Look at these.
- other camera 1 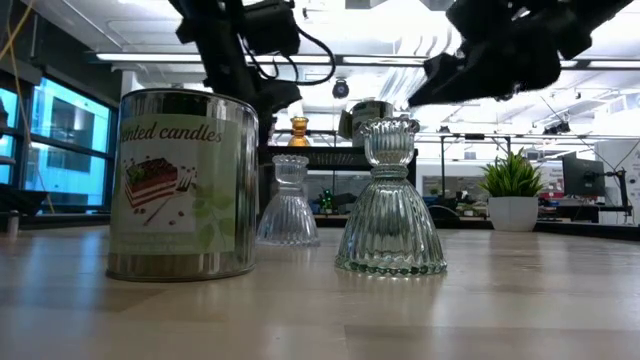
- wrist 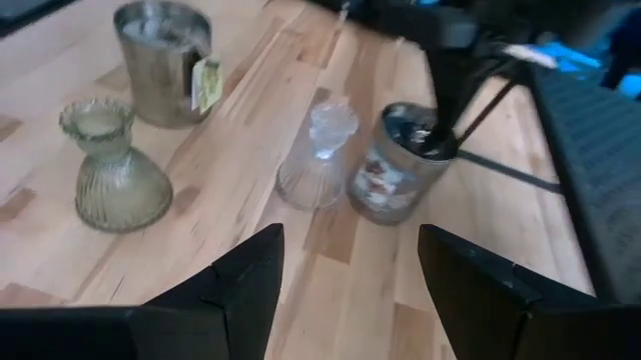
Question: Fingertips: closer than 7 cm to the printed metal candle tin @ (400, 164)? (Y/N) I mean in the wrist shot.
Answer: N

